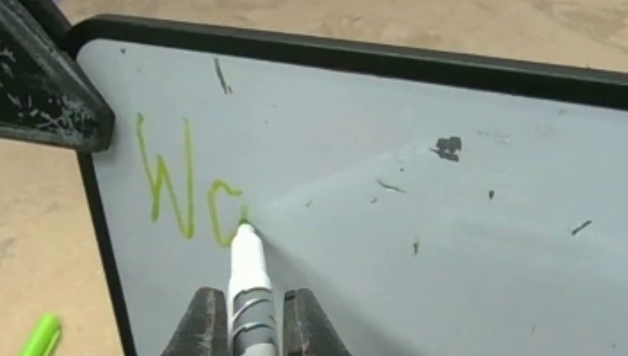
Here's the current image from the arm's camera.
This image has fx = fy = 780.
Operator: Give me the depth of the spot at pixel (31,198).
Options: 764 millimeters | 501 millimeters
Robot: 501 millimeters
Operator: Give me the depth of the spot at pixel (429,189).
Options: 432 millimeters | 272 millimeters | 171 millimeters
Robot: 171 millimeters
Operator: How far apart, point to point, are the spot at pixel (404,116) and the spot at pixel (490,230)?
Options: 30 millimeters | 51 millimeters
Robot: 30 millimeters
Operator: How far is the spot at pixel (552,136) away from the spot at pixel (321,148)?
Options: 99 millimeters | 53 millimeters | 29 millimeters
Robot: 53 millimeters
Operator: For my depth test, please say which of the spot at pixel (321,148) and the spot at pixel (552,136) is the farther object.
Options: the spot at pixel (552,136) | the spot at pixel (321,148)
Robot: the spot at pixel (321,148)
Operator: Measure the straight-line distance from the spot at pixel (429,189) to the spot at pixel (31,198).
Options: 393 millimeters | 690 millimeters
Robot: 393 millimeters
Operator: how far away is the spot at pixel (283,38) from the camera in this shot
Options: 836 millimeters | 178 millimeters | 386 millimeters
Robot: 178 millimeters
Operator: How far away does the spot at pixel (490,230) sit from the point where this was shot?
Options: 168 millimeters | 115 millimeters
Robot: 168 millimeters
